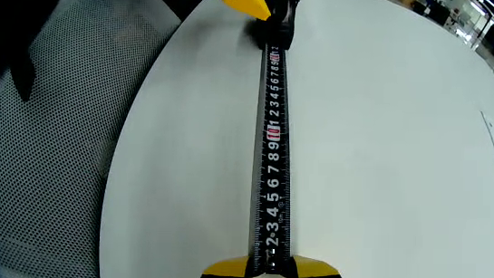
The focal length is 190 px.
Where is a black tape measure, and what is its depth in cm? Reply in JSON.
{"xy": [271, 254], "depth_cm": 10.7}
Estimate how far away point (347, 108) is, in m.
0.169
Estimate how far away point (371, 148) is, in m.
0.154
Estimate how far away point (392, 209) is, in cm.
13.4
